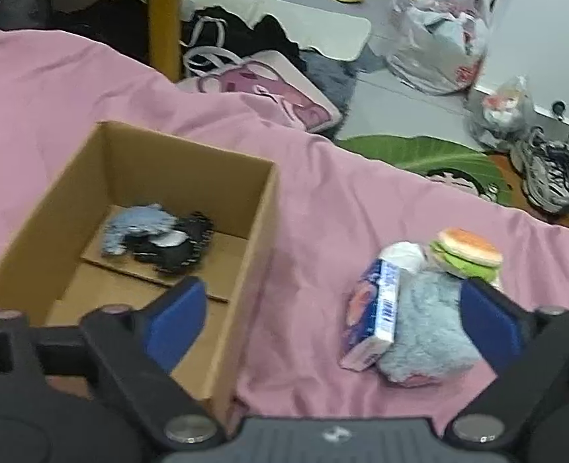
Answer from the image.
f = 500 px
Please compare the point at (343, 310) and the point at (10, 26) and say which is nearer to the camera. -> point at (343, 310)
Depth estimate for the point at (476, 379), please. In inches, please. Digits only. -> 14
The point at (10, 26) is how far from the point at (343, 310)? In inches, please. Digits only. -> 47
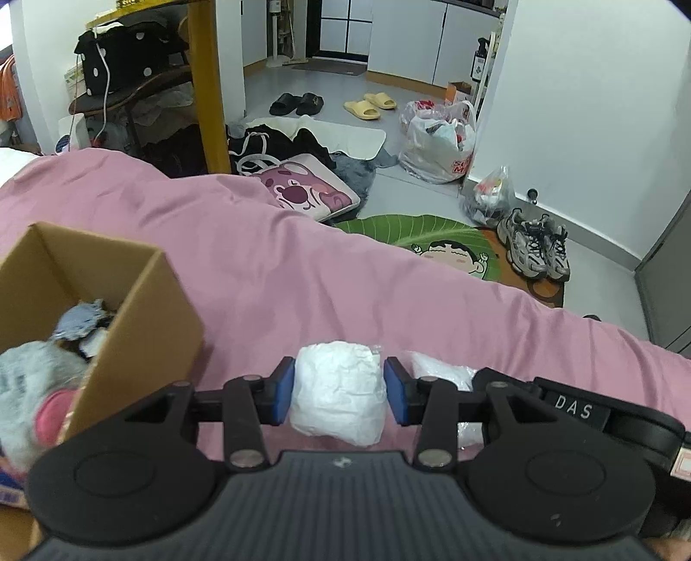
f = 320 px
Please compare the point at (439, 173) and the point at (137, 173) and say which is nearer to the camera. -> point at (137, 173)
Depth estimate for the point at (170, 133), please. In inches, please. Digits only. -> 41
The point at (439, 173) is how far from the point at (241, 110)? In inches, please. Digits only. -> 40
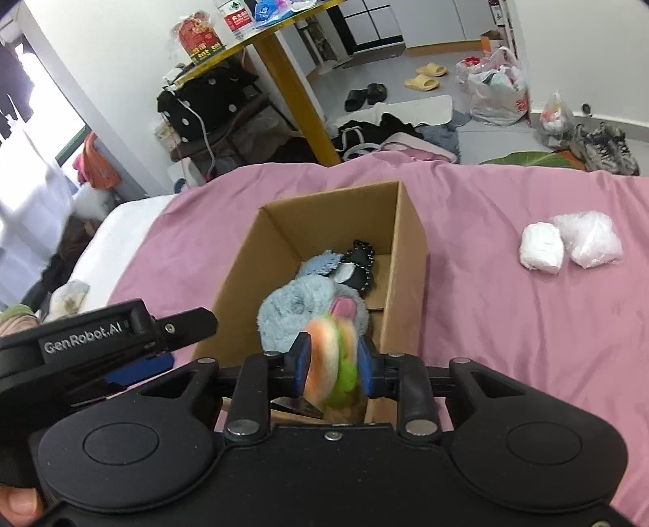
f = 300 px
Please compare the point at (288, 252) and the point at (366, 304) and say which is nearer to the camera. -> point at (366, 304)
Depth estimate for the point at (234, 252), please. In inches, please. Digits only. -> 17
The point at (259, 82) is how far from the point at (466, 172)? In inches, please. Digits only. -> 49
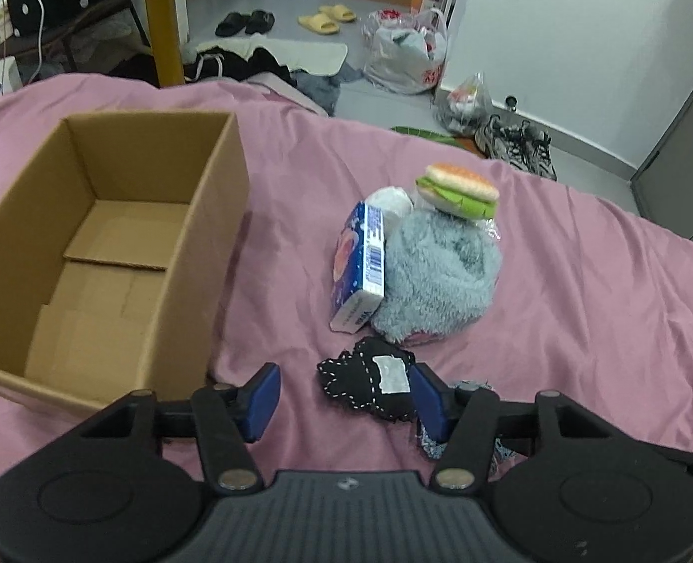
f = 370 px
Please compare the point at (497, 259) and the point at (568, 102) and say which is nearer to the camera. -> point at (497, 259)
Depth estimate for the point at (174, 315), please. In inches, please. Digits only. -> 6
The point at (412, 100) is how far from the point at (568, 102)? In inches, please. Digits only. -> 22
